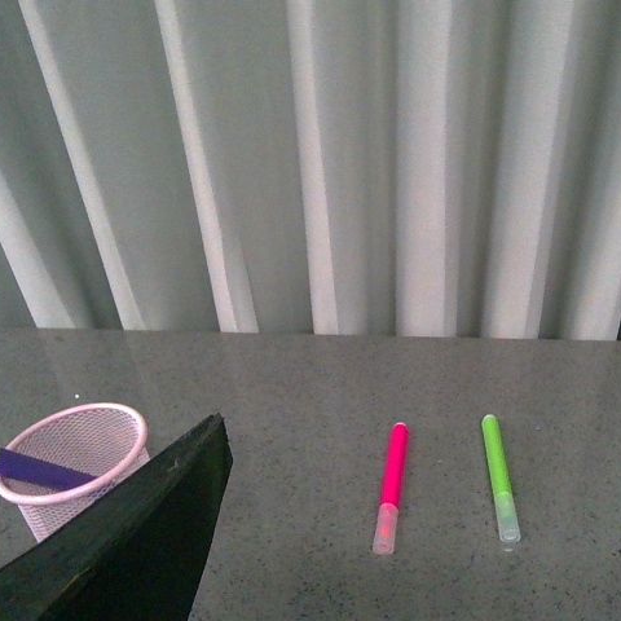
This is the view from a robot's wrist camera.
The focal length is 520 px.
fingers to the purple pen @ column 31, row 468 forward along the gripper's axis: 144mm
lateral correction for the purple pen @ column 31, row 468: left
